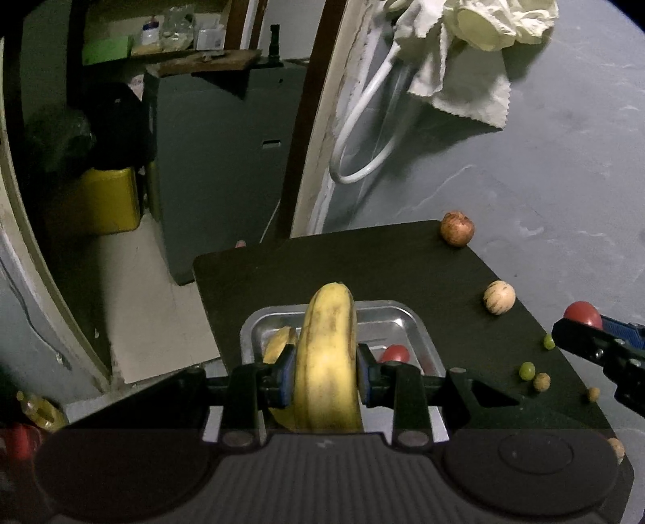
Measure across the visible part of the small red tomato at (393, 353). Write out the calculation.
Physical span ≈ 2.7 cm
Edges: (383, 353), (409, 353)
Apparent span = 409 - 383 = 26 px
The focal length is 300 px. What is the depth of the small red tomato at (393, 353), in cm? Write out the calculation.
Depth = focal length × physical span / apparent span = 300 × 2.7 / 26 = 31.2 cm
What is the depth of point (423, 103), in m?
0.522
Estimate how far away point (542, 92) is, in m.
0.314
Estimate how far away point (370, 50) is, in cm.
47.9
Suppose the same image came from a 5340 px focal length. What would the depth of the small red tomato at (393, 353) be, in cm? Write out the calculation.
Depth = focal length × physical span / apparent span = 5340 × 2.7 / 26 = 554.5 cm
